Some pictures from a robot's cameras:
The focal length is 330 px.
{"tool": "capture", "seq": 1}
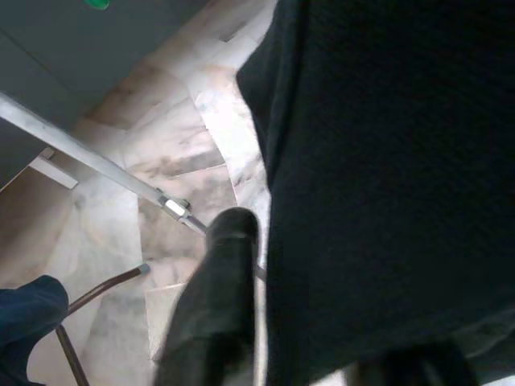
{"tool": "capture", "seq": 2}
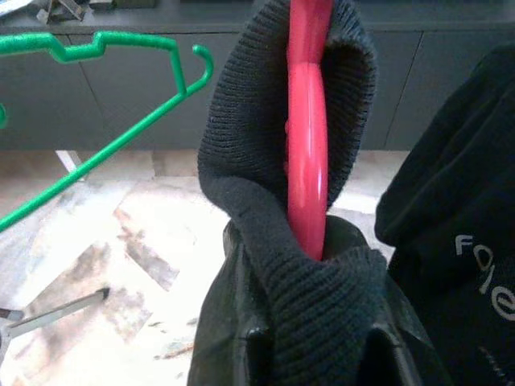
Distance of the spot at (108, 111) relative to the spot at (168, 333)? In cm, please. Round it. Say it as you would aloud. Fifty-eight centimetres.
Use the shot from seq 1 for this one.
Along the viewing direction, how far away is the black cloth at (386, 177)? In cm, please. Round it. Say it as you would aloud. Six centimetres.
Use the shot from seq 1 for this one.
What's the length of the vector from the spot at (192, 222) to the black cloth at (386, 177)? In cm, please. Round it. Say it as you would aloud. Fifty-six centimetres.
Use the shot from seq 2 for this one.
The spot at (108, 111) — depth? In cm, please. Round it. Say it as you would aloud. Eighty-three centimetres.
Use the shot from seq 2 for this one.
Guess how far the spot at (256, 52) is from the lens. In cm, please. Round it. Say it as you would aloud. Eight centimetres.
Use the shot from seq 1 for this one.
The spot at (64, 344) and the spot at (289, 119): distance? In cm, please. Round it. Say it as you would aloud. Eighty-five centimetres.
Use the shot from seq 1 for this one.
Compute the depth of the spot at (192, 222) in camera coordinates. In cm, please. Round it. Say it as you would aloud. Sixty centimetres.
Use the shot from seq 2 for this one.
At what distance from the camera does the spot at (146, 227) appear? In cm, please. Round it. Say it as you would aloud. One hundred one centimetres.
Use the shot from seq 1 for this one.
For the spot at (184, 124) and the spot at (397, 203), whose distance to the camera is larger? The spot at (184, 124).
